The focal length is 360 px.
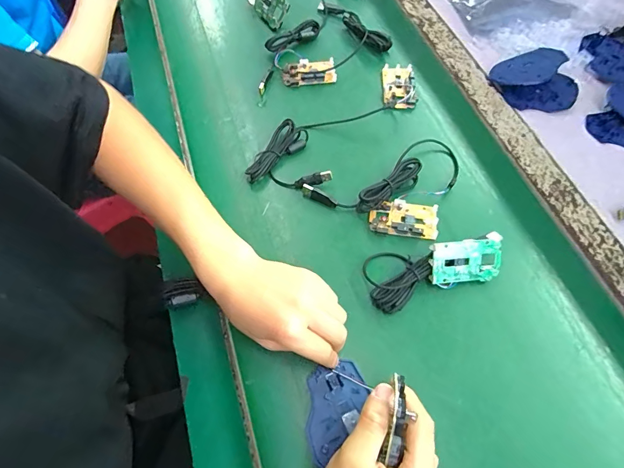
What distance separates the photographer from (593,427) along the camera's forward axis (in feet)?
1.14

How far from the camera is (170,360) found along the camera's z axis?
0.46 metres

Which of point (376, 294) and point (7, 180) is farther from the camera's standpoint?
point (376, 294)

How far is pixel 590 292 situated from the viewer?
1.358 feet

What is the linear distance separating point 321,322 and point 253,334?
6.3 centimetres

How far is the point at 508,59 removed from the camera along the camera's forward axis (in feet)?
1.87

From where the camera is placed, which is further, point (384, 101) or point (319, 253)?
point (384, 101)

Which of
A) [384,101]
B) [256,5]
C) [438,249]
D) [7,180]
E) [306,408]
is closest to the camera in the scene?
[7,180]

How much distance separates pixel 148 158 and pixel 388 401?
30.8 centimetres

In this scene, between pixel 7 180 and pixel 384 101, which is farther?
pixel 384 101

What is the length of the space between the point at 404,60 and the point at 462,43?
10.8 centimetres

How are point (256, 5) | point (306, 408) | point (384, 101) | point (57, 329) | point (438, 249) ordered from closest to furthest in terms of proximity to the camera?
point (57, 329), point (306, 408), point (438, 249), point (384, 101), point (256, 5)

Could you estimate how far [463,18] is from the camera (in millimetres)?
633

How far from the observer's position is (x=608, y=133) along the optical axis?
52.0 cm

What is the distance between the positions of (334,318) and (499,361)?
0.18 metres

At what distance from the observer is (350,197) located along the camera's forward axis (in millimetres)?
459

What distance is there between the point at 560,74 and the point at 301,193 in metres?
0.45

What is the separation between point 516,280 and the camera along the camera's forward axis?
417 mm

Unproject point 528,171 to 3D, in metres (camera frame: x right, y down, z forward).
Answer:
(0.284, -0.081, 0.487)

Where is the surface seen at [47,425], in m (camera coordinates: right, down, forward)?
(-0.191, 0.138, 0.258)

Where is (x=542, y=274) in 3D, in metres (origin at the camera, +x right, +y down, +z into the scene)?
(0.262, 0.046, 0.422)

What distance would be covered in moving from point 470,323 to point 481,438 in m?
0.11

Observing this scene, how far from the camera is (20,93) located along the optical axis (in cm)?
27.5
